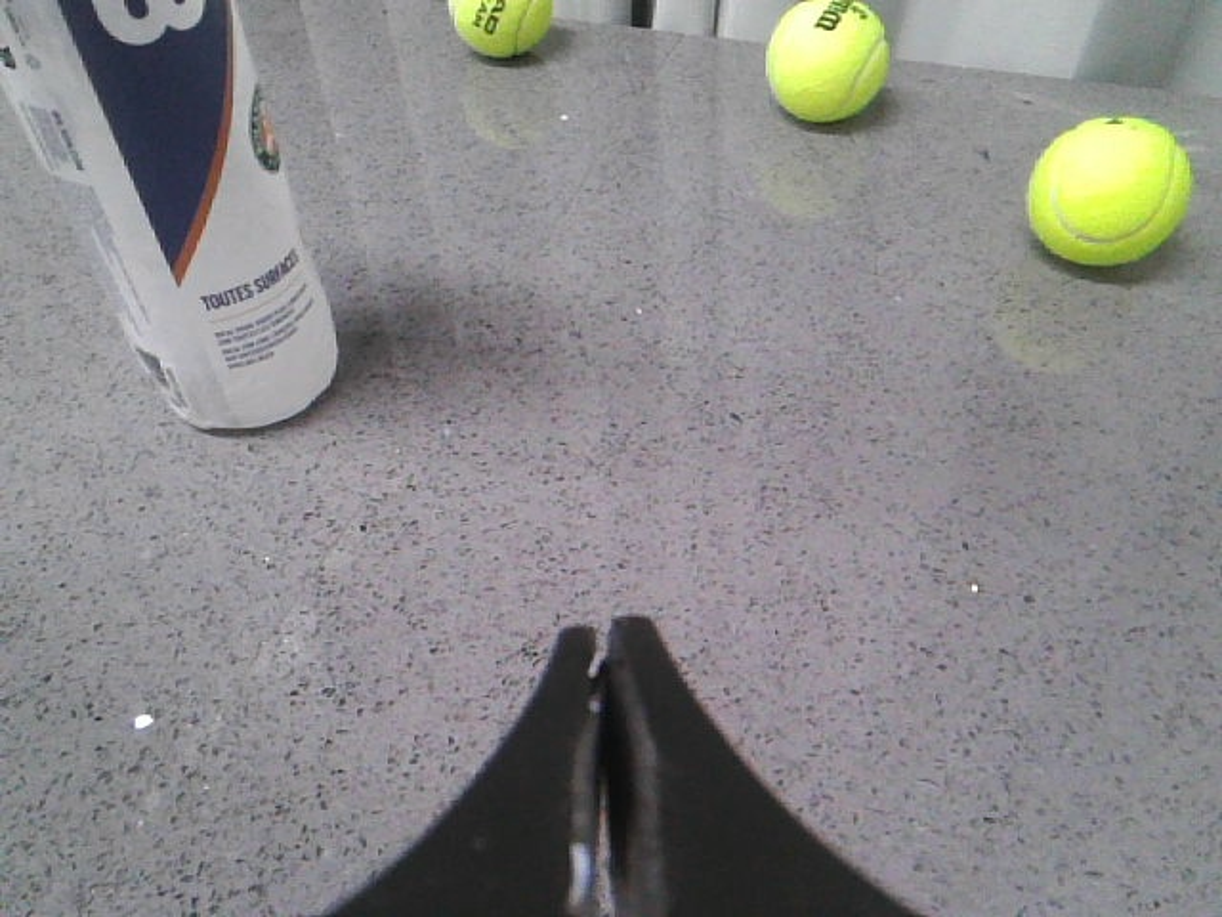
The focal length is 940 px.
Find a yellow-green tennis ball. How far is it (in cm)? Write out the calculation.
Pixel: (489, 37)
Edge pixels: (457, 29), (548, 29)
Apparent size = 548 - 457 = 91 px
Physical size ≈ 5.8 cm
Depth = focal length * physical size / apparent size = 940 * 5.8 / 91 = 59.9 cm
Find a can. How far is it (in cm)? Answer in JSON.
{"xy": [142, 109], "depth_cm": 27.6}
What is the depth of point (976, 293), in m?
0.44
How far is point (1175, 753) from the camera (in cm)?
27.9
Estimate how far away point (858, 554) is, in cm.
33.2
